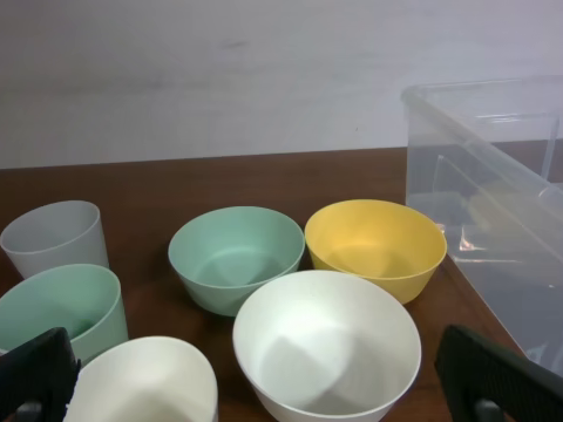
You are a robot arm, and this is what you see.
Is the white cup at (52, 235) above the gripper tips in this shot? Yes.
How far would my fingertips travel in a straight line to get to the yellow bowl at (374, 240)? 31.7 centimetres.
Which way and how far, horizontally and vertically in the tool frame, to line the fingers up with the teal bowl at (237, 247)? Left 2.4 centimetres, down 13.4 centimetres.
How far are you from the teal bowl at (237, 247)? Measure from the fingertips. 29.9 centimetres.
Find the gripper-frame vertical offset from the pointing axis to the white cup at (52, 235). Down 9.4 centimetres.
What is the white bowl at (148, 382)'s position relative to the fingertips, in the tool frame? Left 7.0 centimetres, down 13.0 centimetres, forward 9.6 centimetres.
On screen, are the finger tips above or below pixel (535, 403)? Above.
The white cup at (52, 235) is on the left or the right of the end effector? Left.
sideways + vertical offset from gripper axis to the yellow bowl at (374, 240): Right 11.6 centimetres, down 12.6 centimetres.
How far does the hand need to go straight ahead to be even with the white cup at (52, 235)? 22.2 centimetres.
